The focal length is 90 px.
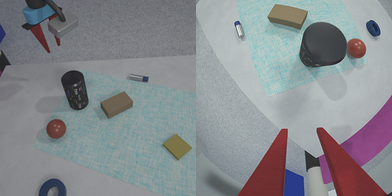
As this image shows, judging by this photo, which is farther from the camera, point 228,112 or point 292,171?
point 292,171

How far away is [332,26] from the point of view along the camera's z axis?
8.7 cm

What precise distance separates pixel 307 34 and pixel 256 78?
18.7cm

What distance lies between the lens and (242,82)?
236 millimetres

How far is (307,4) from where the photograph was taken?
159 mm

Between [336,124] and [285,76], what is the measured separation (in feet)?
0.738

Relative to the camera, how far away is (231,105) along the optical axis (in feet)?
3.134

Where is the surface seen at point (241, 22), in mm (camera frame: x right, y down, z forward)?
(-163, -236, 176)

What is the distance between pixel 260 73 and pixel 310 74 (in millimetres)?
137

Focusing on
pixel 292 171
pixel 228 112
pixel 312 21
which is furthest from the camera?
pixel 292 171

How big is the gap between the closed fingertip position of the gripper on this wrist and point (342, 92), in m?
0.203

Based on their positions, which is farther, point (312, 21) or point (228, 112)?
point (228, 112)

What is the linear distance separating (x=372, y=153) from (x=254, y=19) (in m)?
0.598

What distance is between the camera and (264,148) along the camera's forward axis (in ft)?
3.796

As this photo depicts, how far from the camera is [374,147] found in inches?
8.04

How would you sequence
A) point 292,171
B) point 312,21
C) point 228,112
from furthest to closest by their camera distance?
1. point 292,171
2. point 228,112
3. point 312,21

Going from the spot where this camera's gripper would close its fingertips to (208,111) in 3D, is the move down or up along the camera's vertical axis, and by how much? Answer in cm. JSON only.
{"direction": "down", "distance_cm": 18.3}

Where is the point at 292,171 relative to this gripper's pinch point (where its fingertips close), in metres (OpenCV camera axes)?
(-0.048, 1.412, 1.264)

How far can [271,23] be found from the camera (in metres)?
0.183

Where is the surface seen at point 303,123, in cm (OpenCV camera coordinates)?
(3.1, 7.9, 27.2)

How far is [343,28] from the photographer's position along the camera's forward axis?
7.07 inches

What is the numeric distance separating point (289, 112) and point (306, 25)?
0.835 ft

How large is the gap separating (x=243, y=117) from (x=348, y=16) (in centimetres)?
127.0

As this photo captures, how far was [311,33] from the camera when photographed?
9.2 cm

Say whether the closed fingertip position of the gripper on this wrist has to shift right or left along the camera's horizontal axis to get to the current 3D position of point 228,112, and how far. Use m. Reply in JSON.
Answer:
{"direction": "left", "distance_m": 0.898}

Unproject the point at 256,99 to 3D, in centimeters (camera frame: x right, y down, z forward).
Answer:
(-11.0, 0.4, 25.1)
